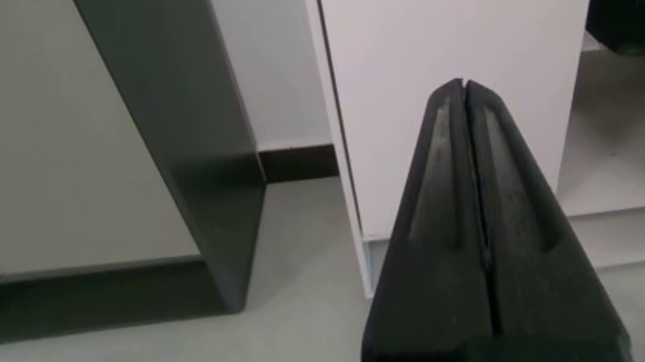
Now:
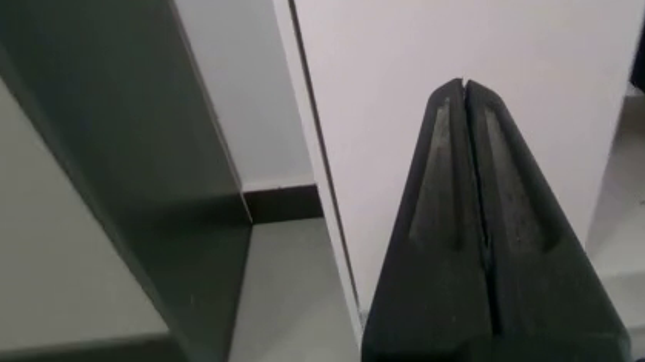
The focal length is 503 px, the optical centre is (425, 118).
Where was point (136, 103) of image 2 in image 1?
[174, 57]
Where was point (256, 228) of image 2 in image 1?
[269, 187]
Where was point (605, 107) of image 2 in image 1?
[567, 52]
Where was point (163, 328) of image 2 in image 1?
[196, 252]
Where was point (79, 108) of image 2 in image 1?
[133, 53]
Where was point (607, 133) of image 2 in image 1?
[570, 75]
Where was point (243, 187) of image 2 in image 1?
[259, 146]
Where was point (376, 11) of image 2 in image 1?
out of view
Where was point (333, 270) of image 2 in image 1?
[339, 221]
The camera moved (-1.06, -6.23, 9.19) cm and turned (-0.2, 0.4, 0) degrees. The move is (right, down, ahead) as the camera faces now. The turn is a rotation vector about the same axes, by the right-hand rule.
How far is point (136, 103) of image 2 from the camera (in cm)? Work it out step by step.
Same point in image 1: (174, 57)
Lens distortion: small
Corrected for the turn = (174, 57) rotated by (0.2, -0.4, 0) degrees = (169, 55)
Shift in y = 55 − 103 = -48 px
Pixels from centre = 55 − 118 = -63 px
Depth = (focal length × move down − pixels from centre × move ahead) ÷ shift = (503 × (-6.23) − (-63) × 9.19) ÷ (-48) = (-3133.69 − (-578.97)) ÷ (-48) = -2554.72 ÷ (-48) = 53.2 cm
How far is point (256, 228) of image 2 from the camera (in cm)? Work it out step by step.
Same point in image 1: (269, 187)
Lens distortion: small
Corrected for the turn = (269, 187) rotated by (0.2, -0.4, 0) degrees = (265, 185)
Shift in y = 185 − 228 = -43 px
Pixels from centre = 185 − 118 = 67 px
Depth = (focal length × move down − pixels from centre × move ahead) ÷ shift = (503 × (-6.23) − 67 × 9.19) ÷ (-43) = (-3133.69 − 615.73) ÷ (-43) = -3749.42 ÷ (-43) = 87.2 cm
